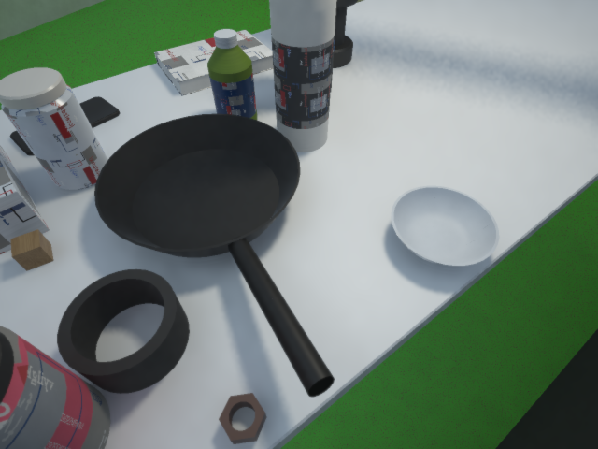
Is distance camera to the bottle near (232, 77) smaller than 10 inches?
nope
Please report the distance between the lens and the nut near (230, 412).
11.4 inches
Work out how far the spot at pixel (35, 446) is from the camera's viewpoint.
8.3 inches
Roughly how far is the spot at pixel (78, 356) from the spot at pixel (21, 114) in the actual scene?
10.7 inches
